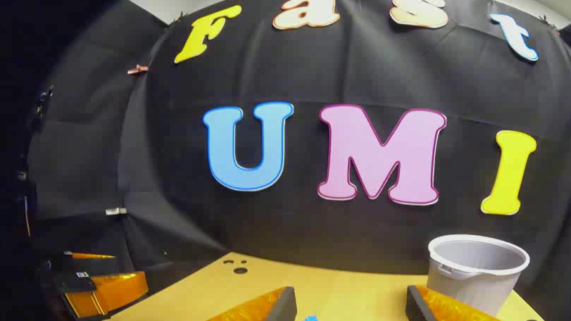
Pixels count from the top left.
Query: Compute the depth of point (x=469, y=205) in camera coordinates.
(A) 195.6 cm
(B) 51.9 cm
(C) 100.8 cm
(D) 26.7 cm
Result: B
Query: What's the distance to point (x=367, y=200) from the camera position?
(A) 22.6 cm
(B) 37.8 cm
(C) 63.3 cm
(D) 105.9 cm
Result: C
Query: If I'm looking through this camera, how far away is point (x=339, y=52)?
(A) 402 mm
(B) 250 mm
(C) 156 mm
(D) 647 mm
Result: D
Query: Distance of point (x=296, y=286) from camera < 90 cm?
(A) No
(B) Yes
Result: B
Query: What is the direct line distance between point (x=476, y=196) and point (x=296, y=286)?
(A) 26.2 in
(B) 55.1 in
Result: A
